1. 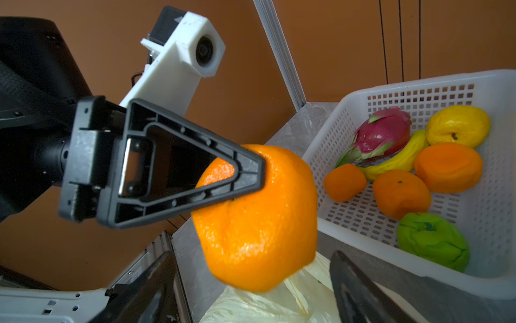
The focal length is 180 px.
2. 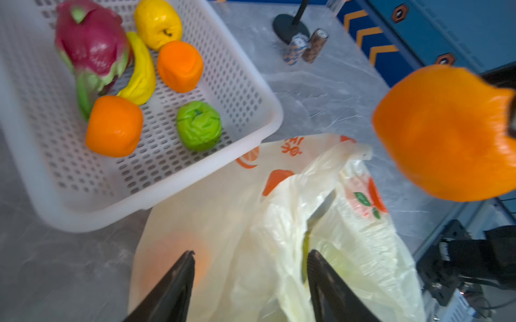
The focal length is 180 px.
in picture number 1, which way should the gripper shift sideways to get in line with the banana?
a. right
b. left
a
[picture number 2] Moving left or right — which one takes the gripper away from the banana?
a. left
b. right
b
